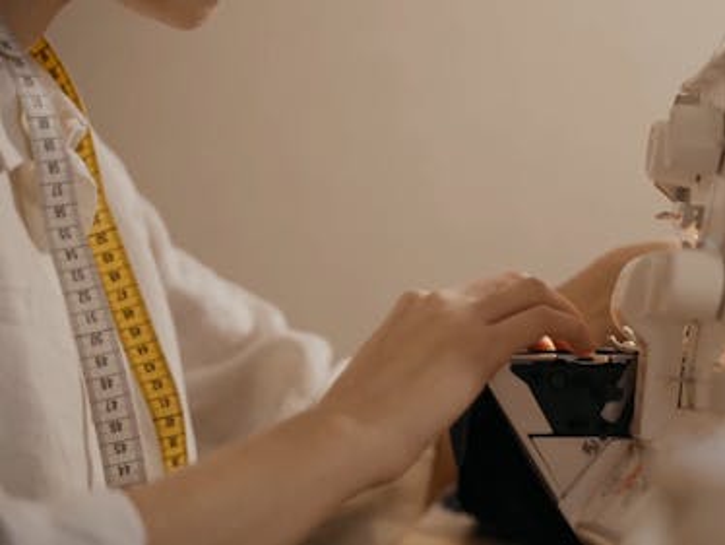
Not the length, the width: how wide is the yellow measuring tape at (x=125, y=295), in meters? approximately 0.024 meters
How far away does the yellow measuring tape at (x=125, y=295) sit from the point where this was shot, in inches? approximately 42.5 inches
